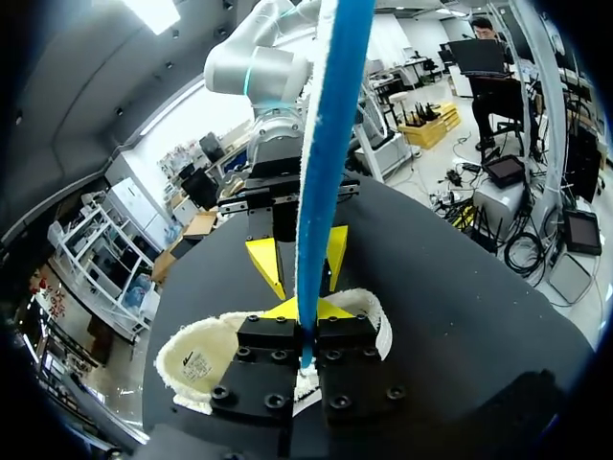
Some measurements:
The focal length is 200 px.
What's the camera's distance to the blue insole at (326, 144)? About 4.1 centimeters
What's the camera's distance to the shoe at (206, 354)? About 12.9 centimeters
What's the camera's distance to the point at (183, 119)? About 341.8 centimeters
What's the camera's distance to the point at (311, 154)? About 4.4 centimeters
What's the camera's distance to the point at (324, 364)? About 6.1 centimeters
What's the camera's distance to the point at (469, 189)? About 109.8 centimeters
